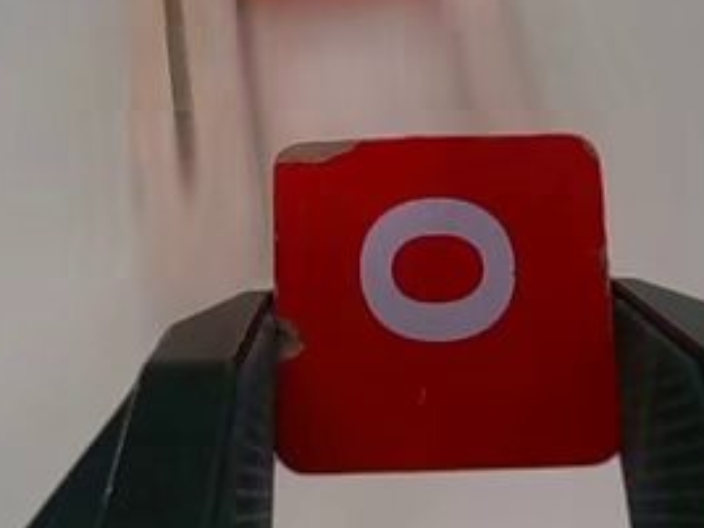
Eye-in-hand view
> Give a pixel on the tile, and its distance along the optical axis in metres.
x=437, y=295, 0.097m
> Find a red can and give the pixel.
I don't see any red can in this image.
